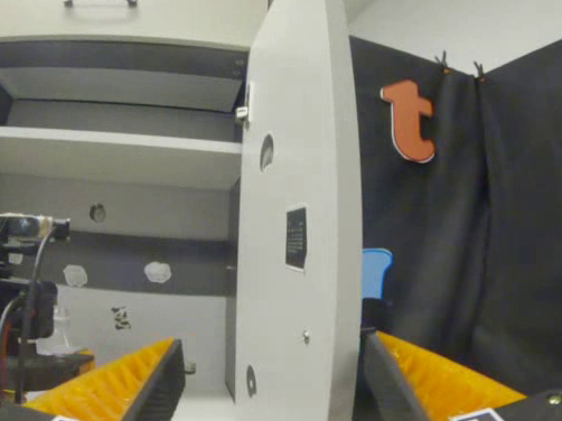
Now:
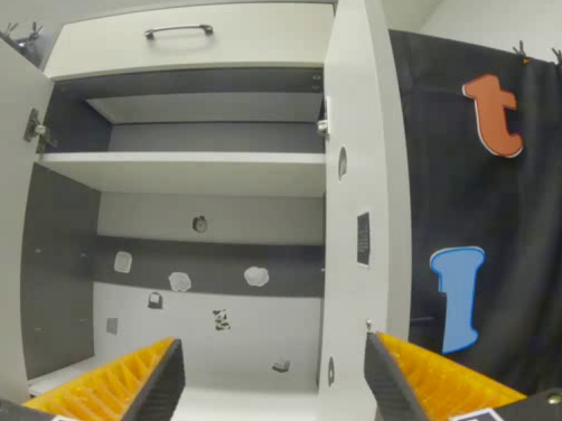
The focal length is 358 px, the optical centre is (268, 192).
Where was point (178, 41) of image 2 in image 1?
[98, 11]
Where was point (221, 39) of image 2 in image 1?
[144, 13]
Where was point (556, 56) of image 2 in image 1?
[477, 69]
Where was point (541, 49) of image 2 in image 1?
[461, 62]
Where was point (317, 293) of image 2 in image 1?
[224, 293]
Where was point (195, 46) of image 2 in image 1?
[115, 17]
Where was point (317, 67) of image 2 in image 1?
[242, 51]
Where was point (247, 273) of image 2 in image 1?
[148, 269]
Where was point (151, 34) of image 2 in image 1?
[71, 1]
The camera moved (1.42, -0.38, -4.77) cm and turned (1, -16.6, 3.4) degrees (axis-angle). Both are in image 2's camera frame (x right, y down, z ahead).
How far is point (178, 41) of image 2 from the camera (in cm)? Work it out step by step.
In image 1: (98, 11)
Lens distortion: too large to triangulate
Depth ~ 55.6 cm
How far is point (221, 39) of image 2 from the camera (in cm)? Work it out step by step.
In image 1: (144, 13)
Lens distortion: too large to triangulate
Depth ~ 55.3 cm
